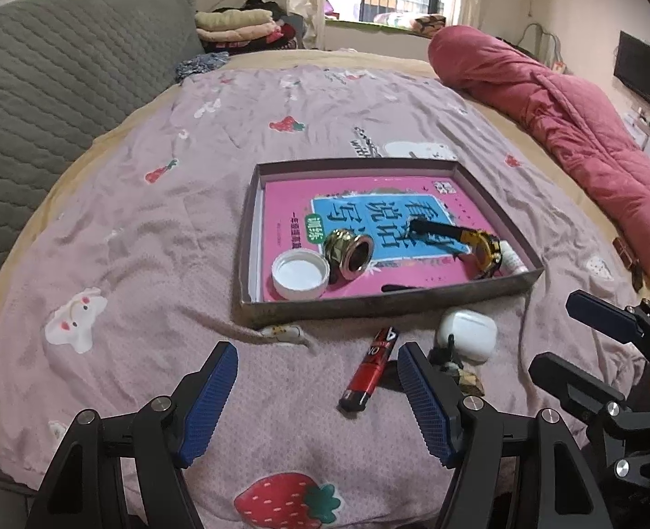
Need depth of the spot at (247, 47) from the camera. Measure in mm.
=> 1366 millimeters
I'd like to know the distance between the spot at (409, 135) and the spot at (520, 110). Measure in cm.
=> 60.0 centimeters
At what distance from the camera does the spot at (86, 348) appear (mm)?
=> 188 millimeters
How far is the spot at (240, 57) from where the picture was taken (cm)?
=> 125.0 centimeters
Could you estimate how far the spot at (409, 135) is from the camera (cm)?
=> 52.5 centimeters
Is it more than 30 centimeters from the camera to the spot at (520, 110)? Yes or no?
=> yes
